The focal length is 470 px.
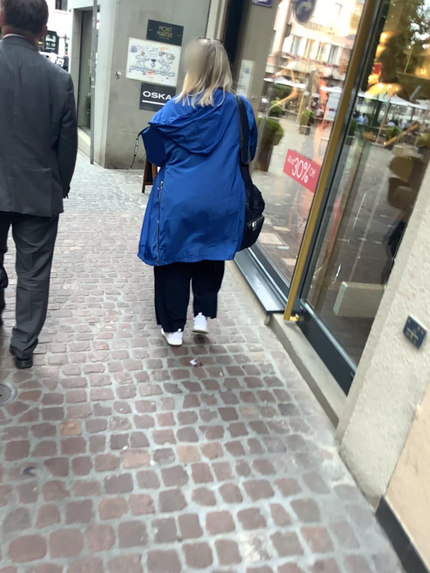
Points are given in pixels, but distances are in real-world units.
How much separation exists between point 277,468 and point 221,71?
68.2 inches

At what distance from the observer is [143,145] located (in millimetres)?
2352

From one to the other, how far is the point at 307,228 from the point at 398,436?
1457 mm

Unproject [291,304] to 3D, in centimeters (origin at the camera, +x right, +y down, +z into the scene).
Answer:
(49, 15, 300)

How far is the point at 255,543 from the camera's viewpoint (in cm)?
157

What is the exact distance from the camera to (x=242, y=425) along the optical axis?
83.8 inches

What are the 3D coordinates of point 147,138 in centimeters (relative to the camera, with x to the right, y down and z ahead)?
(-33, -70, 234)

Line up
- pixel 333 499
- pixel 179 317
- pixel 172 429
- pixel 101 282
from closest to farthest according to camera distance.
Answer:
1. pixel 333 499
2. pixel 172 429
3. pixel 179 317
4. pixel 101 282

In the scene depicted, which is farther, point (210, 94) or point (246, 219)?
point (246, 219)

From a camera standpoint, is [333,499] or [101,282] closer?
[333,499]

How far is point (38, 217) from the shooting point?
2164mm

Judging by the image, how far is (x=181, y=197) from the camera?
2275 millimetres

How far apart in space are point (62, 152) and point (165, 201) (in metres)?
0.52

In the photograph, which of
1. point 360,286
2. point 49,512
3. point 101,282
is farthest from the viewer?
point 101,282

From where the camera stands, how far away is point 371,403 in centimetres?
183

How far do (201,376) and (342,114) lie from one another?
160 centimetres

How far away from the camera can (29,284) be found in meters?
2.26

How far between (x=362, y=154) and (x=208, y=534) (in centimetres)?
206

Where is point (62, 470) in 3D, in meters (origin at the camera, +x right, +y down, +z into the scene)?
(-0.56, 0.71, 1.76)

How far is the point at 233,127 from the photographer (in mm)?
2242

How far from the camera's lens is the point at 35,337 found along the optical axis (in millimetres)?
2533

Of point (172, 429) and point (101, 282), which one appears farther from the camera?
point (101, 282)

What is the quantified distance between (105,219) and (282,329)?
2591 mm
